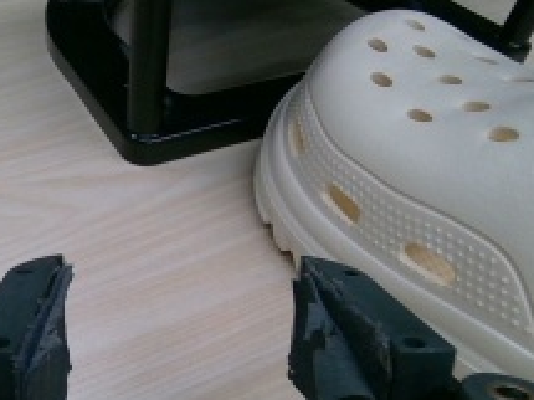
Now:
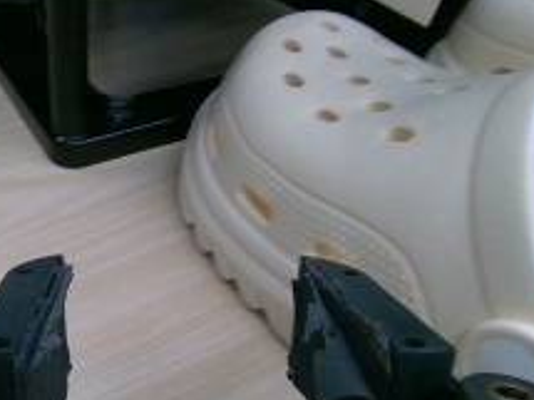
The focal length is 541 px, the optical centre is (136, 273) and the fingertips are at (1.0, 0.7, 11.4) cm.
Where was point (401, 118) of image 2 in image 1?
[501, 118]
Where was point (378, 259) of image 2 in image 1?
[478, 261]
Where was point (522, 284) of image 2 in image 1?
out of view
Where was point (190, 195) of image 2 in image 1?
[267, 193]
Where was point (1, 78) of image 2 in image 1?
[71, 76]
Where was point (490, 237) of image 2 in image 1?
out of view
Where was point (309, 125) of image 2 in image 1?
[400, 125]
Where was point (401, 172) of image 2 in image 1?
[504, 173]
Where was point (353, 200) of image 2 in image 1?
[451, 200]
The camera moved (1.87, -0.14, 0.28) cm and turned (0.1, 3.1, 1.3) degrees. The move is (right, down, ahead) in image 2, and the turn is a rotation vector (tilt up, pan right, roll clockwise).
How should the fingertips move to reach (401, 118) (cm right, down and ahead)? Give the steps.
In image 1: (501, 118)
Lens distortion: small
With the camera's turn undone = (501, 118) rotated by (-0.1, -3.1, -1.3) degrees = (456, 117)
Shift in x = 456 - 401 = 55 px
Pixels from centre = 456 - 136 = 320 px
Depth = (focal length * move right - pixels from centre * move ahead) / shift = (541 * 1.87 - 320 * 0.28) / 55 = (1011.67 - 89.6) / 55 = 922.07 / 55 = 16.8 cm
Right of the camera = (x - centre x) * depth / focal length = (401 - 136) * 16.8 / 541 = 8.2 cm
Down from the camera = (y - centre y) * depth / focal length = (118 - 273) * 16.8 / 541 = -4.8 cm
Offset = (right, down, depth) - fingertips = (8.2, -4.8, 16.8) - (1.0, 0.7, 11.4) = (7.2, -5.5, 5.4) cm
Between the fingers? no
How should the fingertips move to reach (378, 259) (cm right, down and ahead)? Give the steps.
In image 1: (478, 261)
Lens distortion: small
With the camera's turn undone = (478, 261) rotated by (-0.1, -3.1, -1.3) degrees = (438, 255)
Shift in x = 438 - 378 = 60 px
Pixels from centre = 438 - 136 = 302 px
Depth = (focal length * move right - pixels from centre * move ahead) / shift = (541 * 1.87 - 302 * 0.28) / 60 = (1011.67 - 84.56) / 60 = 927.11 / 60 = 15.5 cm
Right of the camera = (x - centre x) * depth / focal length = (378 - 136) * 15.5 / 541 = 6.9 cm
Down from the camera = (y - centre y) * depth / focal length = (259 - 273) * 15.5 / 541 = -0.4 cm
Offset = (right, down, depth) - fingertips = (6.9, -0.4, 15.5) - (1.0, 0.7, 11.4) = (5.9, -1.1, 4.1) cm
Between the fingers? no
